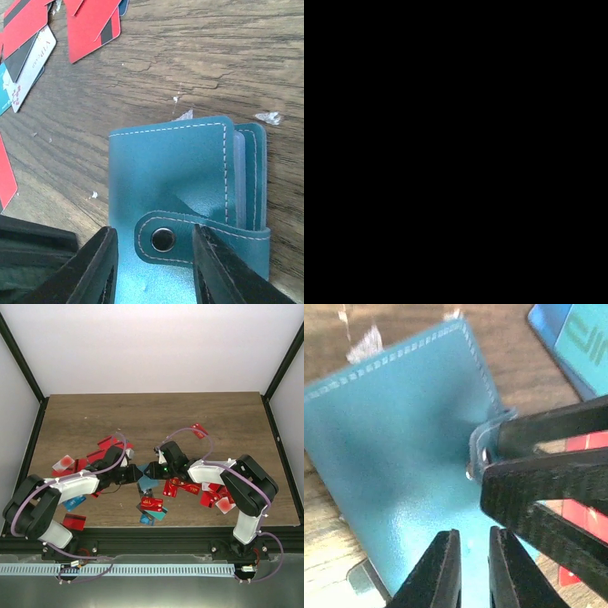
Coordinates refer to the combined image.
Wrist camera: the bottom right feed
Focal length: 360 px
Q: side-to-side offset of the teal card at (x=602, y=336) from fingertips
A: It's 0.076 m right.
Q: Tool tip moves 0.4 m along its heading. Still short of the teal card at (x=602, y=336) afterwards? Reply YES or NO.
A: NO.
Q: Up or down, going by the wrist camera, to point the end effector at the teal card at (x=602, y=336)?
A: Camera frame says up.
